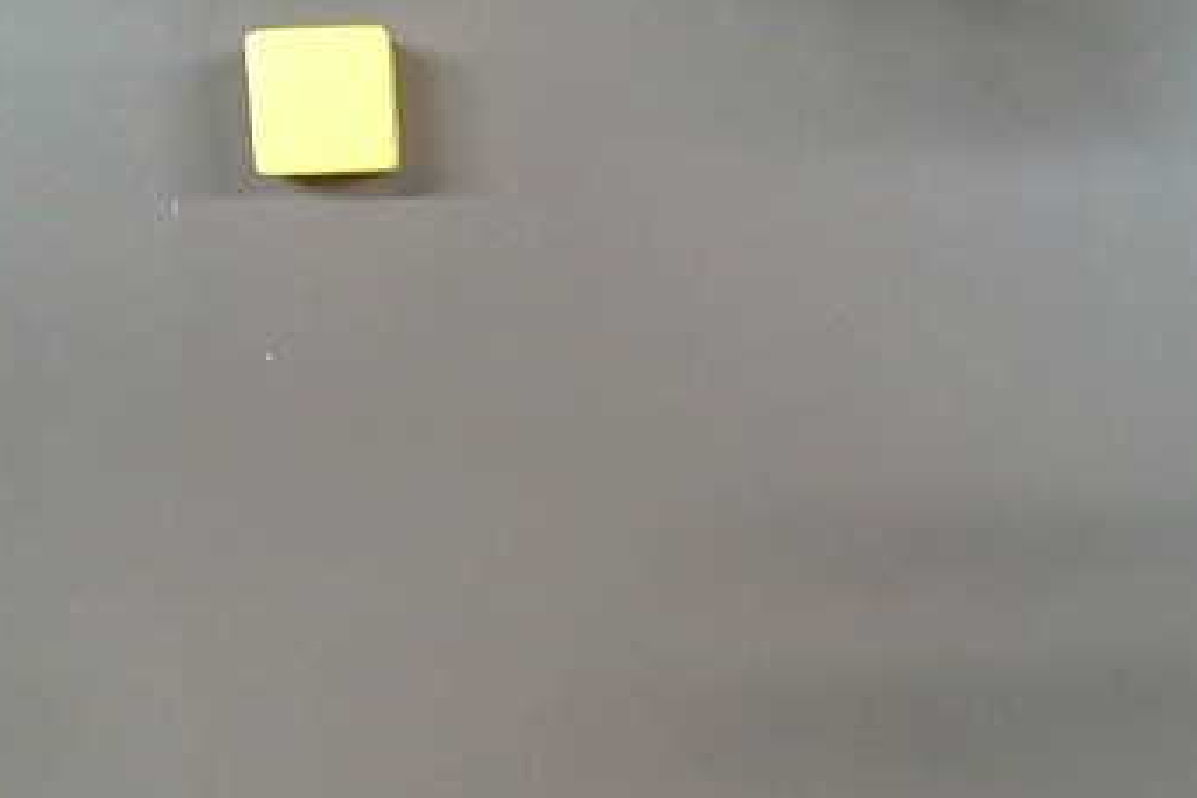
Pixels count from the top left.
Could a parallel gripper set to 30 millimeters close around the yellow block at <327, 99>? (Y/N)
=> N
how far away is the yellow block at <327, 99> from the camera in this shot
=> 469 millimeters from the camera.
